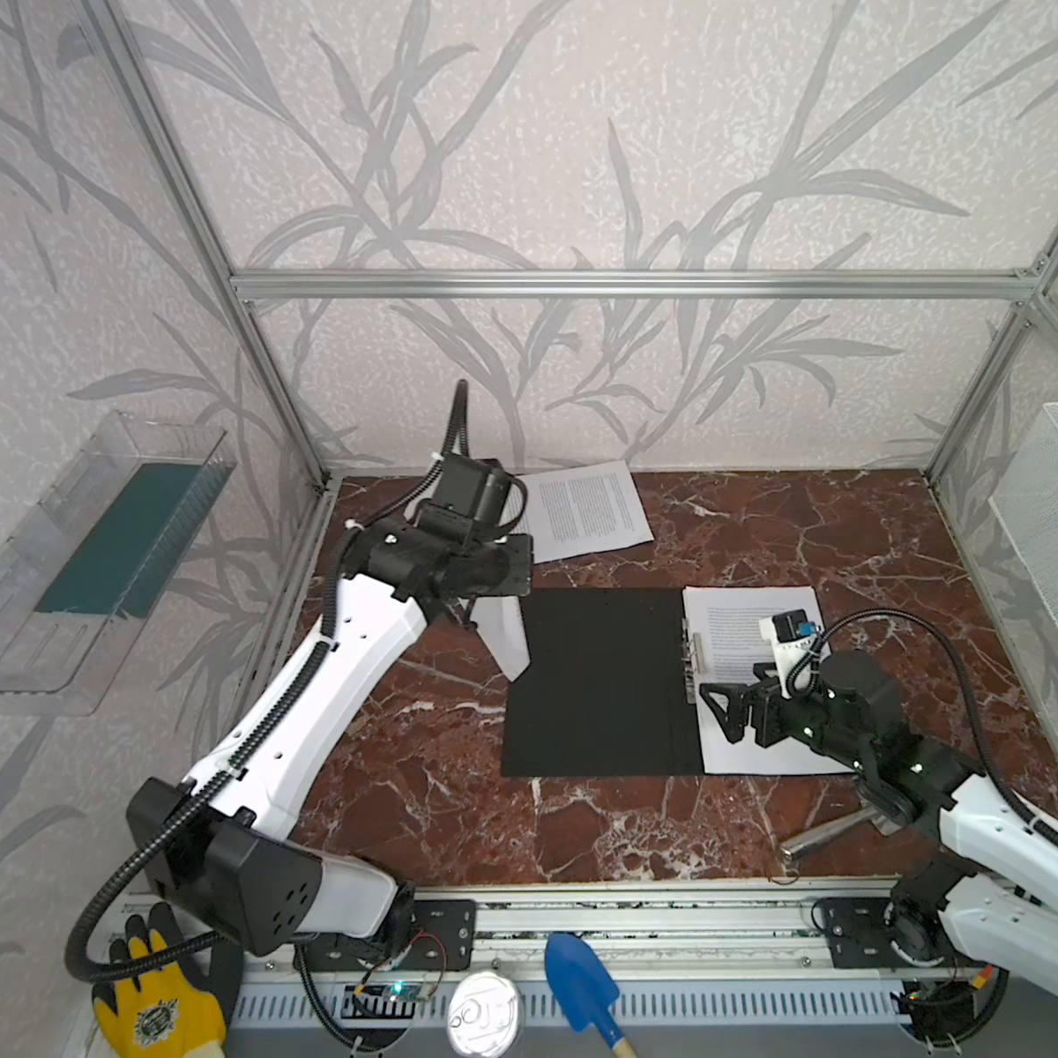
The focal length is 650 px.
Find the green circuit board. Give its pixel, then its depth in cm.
(377, 1002), 73.9 cm
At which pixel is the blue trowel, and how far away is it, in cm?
(585, 990), 71.8 cm
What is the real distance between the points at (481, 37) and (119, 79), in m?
0.416
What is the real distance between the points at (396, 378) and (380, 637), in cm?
74.3
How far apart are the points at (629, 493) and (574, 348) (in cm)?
28.8
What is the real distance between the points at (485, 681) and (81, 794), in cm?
47.8
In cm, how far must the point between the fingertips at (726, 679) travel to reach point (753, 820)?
19.5
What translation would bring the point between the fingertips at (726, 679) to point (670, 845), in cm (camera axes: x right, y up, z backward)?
-7.0, -21.4, -1.0
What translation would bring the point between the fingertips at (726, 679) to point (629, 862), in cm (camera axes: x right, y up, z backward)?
-12.3, -22.8, 0.5
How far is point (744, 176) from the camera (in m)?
0.872
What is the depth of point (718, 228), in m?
0.926
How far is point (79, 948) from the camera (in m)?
0.369
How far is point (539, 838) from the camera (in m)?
0.829
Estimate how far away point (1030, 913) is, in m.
0.590
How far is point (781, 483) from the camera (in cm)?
123.2
